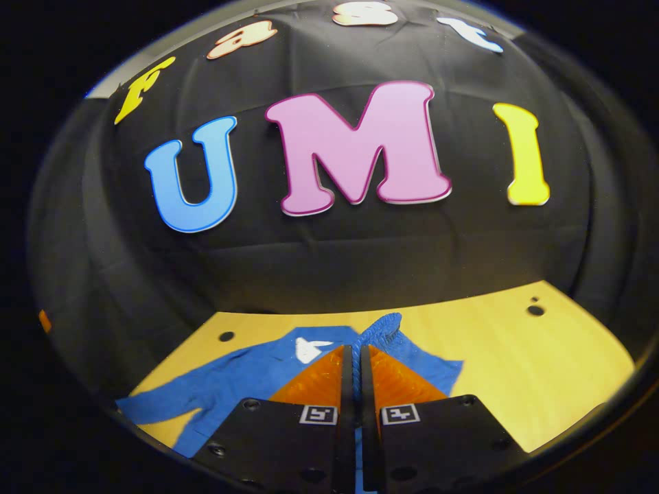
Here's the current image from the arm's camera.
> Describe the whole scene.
A wide-angle view shows a gripper with orange fingers over a blue garment lying on a yellow surface. Behind it hangs a black cloth with colorful letters spelling "Fast UMI".
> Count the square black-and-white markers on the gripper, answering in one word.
Two
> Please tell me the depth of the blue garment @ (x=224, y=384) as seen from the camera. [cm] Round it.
From where the picture was taken, the blue garment @ (x=224, y=384) is about 35 centimetres away.
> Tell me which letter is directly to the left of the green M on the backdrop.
The M is pink rather than green, and the letter directly to its left is a U.
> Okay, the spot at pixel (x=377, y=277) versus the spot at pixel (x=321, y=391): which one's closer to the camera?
The nearer to the camera, of the spot at pixel (x=377, y=277) and the spot at pixel (x=321, y=391), is the spot at pixel (x=321, y=391).
